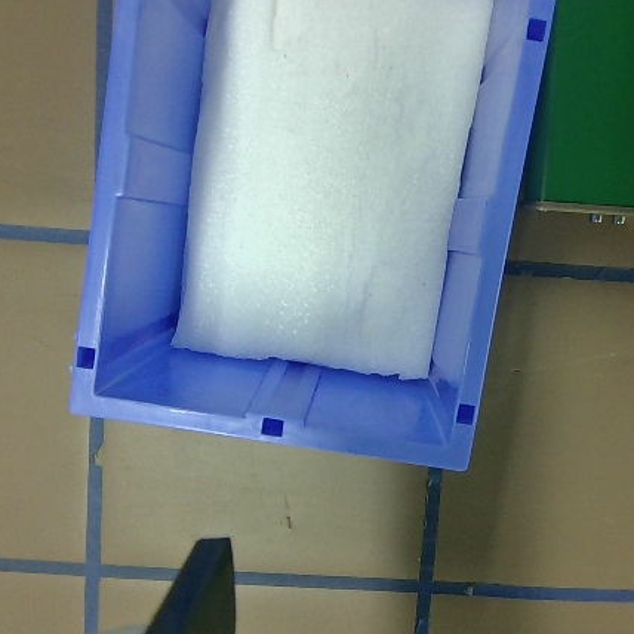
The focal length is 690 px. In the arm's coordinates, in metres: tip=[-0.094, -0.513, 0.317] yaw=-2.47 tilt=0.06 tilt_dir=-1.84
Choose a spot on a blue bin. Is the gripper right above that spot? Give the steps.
Blue bin: pixel (129, 376)
Where the gripper would land: (386, 360)
Gap right in the image ≈ -0.141 m
Gap up in the image ≈ 0.006 m, ignoring height (the point only appears below the landing spot because of the viewpoint)
Image right, in the arm's axes = (cos(yaw), sin(yaw)) = (cos(-2.47), sin(-2.47)) = (-0.783, -0.622)
Image up, in the arm's axes = (-sin(yaw), cos(yaw)) = (0.622, -0.783)
Move = gap right × image right + gap up × image up = -0.141 × (-0.783, -0.622) + 0.006 × (0.622, -0.783) = (0.114, 0.083) m
New position = tip + move = (-0.094, -0.513) + (0.114, 0.083) = (0.020, -0.430) m
Distance to move = √(0.114² + 0.083²) = 0.141 m
Lined up (within 0.02 m)? 0.141 ≥ 0.02, so no
